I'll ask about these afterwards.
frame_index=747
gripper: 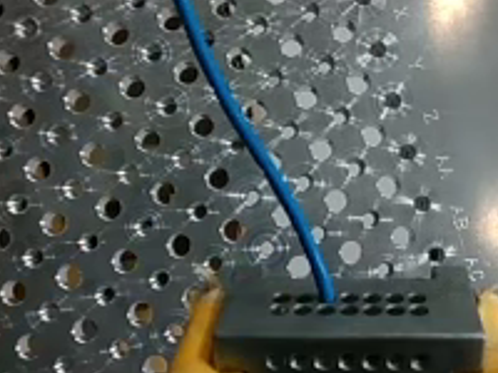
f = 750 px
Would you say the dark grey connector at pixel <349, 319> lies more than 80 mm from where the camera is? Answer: Yes.
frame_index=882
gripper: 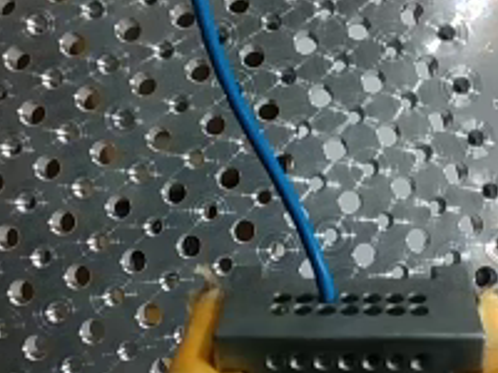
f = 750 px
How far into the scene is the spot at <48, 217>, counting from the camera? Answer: That's 275 mm.
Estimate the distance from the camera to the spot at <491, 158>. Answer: About 265 mm.
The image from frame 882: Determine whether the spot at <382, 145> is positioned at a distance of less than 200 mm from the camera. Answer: No.
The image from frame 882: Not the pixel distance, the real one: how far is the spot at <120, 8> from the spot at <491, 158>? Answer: I'd say 143 mm.
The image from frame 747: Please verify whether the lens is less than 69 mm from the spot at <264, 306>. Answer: No.
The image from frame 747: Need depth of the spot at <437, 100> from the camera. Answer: The depth is 275 mm.
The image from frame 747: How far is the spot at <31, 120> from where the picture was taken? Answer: Depth: 286 mm.
